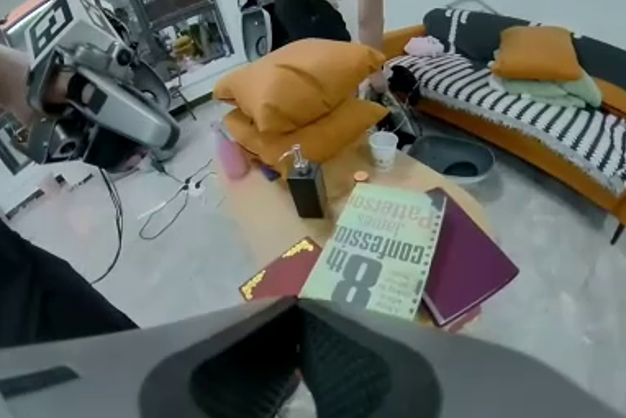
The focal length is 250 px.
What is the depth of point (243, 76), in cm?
63.6
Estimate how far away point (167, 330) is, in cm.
7.1
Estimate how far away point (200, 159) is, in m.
1.846
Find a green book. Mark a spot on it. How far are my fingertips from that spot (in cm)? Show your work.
Where the fingertips would meet: at (287, 299), depth: about 10.7 cm
Green book: at (374, 261), depth: about 36.7 cm
Forward = object depth - fingertip depth = 36.7 - 10.7 = 26.0 cm
Right of the fingertips: about 11.9 cm
Down from the fingertips: about 6.9 cm
Distance = sqrt(forward^2 + right^2 + down^2) = sqrt(26.0^2 + 11.9^2 + 6.9^2) = 29.4 cm
